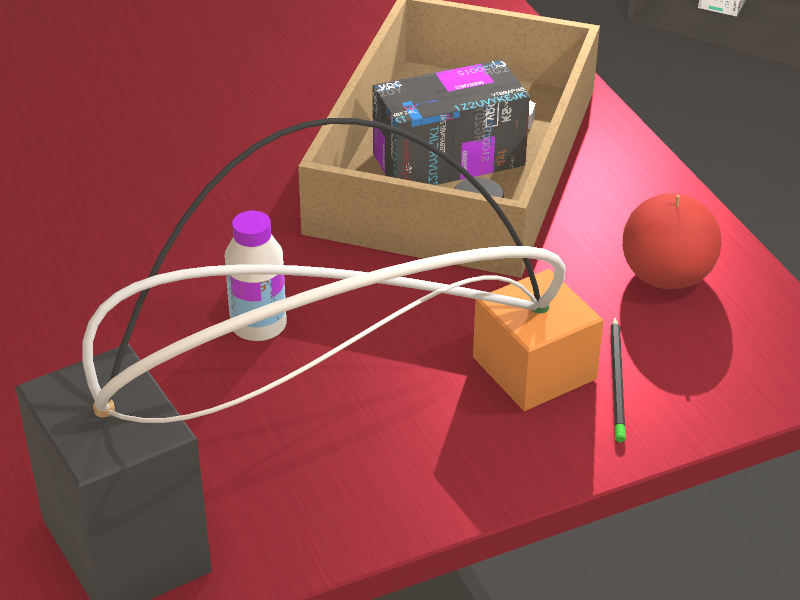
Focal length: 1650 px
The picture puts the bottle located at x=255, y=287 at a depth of 1.31 metres.
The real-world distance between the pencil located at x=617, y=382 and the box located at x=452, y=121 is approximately 0.30 metres.
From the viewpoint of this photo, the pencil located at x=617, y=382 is 1.31 metres away.
